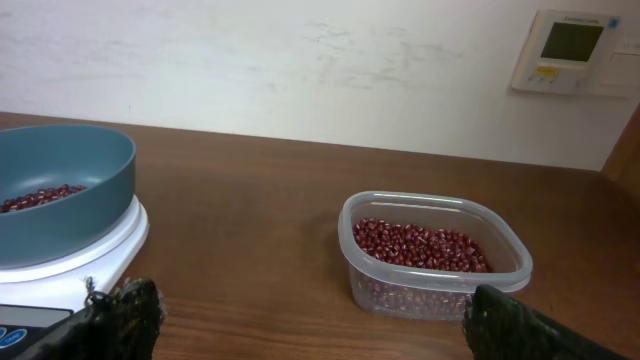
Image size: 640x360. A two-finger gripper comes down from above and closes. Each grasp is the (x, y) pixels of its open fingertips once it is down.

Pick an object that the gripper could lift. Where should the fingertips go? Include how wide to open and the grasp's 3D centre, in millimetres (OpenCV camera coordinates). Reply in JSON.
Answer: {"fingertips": [[478, 280], [541, 291]], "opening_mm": 54, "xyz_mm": [167, 93, 280]}

